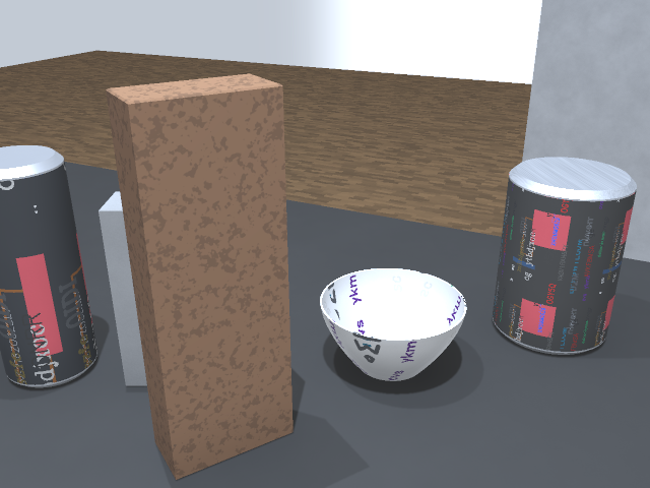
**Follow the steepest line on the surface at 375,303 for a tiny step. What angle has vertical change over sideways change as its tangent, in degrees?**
61

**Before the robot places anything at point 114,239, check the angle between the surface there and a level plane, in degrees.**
90

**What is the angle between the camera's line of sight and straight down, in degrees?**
66

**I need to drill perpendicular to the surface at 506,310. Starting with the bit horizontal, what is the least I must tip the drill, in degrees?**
0

